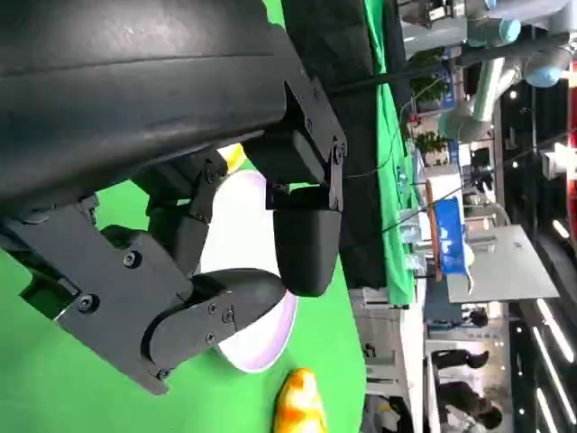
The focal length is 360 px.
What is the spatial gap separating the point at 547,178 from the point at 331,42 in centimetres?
550.5

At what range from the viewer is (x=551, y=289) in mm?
1255

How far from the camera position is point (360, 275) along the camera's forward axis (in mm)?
1128

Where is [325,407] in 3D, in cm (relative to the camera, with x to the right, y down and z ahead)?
(4.9, 29.2, 54.2)

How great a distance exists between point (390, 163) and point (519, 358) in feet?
14.18

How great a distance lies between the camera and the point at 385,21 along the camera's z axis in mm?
939

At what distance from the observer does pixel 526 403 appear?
4079 millimetres

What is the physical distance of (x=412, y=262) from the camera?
1101mm

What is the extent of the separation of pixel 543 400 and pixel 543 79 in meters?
4.12

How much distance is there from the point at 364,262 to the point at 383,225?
0.15 m

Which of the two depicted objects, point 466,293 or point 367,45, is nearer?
point 367,45

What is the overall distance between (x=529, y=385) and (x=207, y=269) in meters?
5.06

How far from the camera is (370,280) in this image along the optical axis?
1122 mm

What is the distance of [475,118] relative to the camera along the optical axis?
1380mm

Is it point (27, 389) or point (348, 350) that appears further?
point (348, 350)

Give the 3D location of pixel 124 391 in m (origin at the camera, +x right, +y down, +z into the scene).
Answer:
(-0.105, 0.109, 0.220)

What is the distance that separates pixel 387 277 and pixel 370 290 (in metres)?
0.08

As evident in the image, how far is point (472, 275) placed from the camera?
4.443 ft

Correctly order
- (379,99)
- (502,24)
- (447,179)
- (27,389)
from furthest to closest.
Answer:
(447,179)
(502,24)
(379,99)
(27,389)

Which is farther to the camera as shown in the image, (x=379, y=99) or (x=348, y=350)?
(x=379, y=99)

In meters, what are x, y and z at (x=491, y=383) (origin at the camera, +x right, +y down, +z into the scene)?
(2.296, 1.929, 4.065)

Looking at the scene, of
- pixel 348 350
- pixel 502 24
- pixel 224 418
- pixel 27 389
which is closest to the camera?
pixel 27 389

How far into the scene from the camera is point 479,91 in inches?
52.05
